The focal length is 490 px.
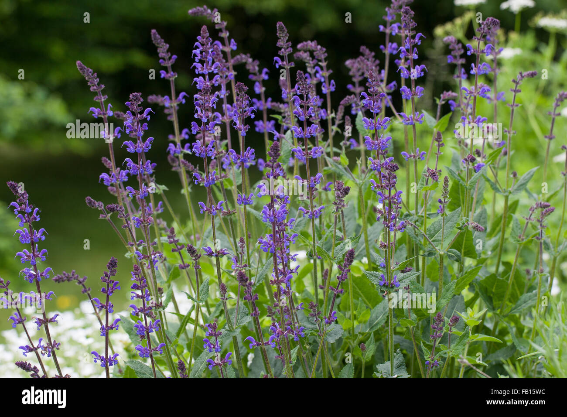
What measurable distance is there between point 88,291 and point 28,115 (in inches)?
269

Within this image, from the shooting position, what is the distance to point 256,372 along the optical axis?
7.88 feet

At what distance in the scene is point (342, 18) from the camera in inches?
551

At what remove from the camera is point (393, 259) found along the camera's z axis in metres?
1.96

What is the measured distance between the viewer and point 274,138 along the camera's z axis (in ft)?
8.48

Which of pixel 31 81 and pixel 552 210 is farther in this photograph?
pixel 31 81

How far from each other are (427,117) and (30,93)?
9.25m

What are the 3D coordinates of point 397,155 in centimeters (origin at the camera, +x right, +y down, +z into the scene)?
(200, -93, 867)

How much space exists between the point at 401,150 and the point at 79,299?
5.21 metres

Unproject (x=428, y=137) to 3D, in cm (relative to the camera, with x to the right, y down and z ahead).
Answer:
(191, -94, 652)

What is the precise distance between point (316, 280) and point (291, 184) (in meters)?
0.44

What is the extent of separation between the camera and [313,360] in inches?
94.2

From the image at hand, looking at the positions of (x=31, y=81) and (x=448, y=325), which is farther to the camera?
(x=31, y=81)

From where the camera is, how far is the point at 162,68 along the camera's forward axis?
49.6 feet

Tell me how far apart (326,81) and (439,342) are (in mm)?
1459

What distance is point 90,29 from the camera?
1092 centimetres

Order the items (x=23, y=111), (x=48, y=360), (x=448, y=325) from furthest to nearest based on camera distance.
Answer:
1. (x=23, y=111)
2. (x=48, y=360)
3. (x=448, y=325)

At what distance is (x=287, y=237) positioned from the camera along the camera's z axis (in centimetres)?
198

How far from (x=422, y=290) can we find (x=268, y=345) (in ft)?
2.58

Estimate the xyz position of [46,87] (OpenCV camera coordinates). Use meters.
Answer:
(-5.46, -2.79, 11.36)

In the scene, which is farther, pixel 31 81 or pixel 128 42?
pixel 128 42

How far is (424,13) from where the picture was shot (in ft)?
52.1

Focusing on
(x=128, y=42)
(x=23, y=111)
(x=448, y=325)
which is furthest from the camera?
(x=128, y=42)
